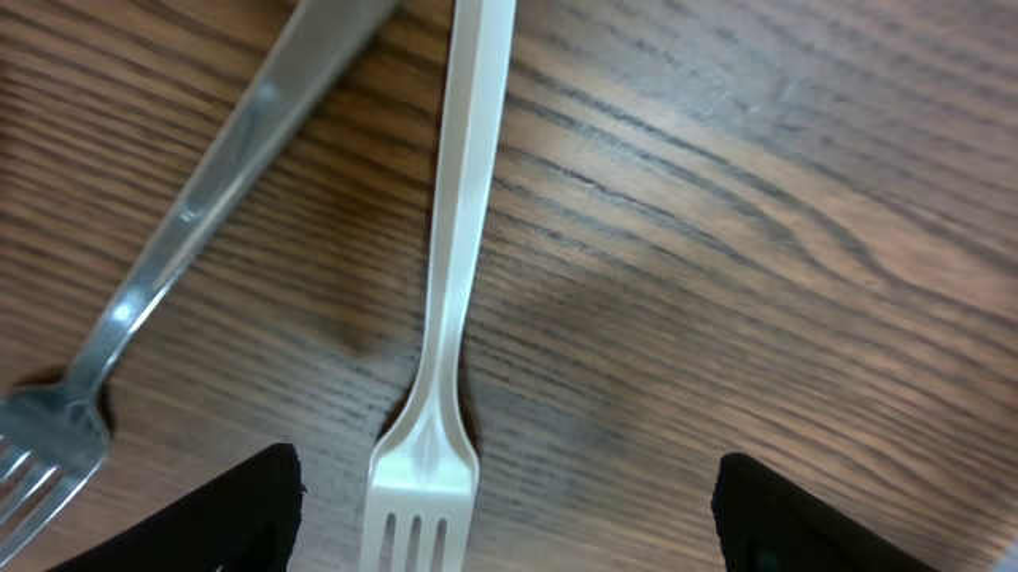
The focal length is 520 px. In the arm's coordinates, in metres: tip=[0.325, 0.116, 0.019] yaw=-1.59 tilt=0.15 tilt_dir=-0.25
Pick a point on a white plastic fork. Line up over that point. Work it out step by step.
White plastic fork: pixel (438, 302)
Going straight down, the gripper lands at: (503, 398)
Error right in the picture ≈ -0.014 m
Error up in the picture ≈ 0.024 m
Picture right, in the arm's axes = (cos(yaw), sin(yaw)) = (cos(-1.59), sin(-1.59)) = (-0.019, -1.000)
Picture up, in the arm's axes = (-sin(yaw), cos(yaw)) = (1.000, -0.019)
Move = error right * picture right + error up * picture up = -0.014 * (-0.019, -1.000) + 0.024 * (1.000, -0.019) = (0.024, 0.014) m
Target = tip + move = (0.325, 0.116) + (0.024, 0.014) = (0.349, 0.130) m
Length of the move = sqrt(0.024^2 + 0.014^2) = 0.028 m
Lined up before moving (within 0.02 m)? 0.028 >= 0.02, so no
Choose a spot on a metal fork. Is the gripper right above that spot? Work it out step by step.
Metal fork: pixel (167, 253)
Going straight down, the gripper lands at: (503, 398)
Error right in the picture ≈ -0.071 m
Error up in the picture ≈ 0.035 m
Picture right, in the arm's axes = (cos(yaw), sin(yaw)) = (cos(-1.59), sin(-1.59)) = (-0.019, -1.000)
Picture up, in the arm's axes = (-sin(yaw), cos(yaw)) = (1.000, -0.019)
Move = error right * picture right + error up * picture up = -0.071 * (-0.019, -1.000) + 0.035 * (1.000, -0.019) = (0.036, 0.070) m
Target = tip + move = (0.325, 0.116) + (0.036, 0.070) = (0.361, 0.186) m
Length of the move = sqrt(0.036^2 + 0.070^2) = 0.079 m
Lined up (within 0.02 m)? 0.079 >= 0.02, so no
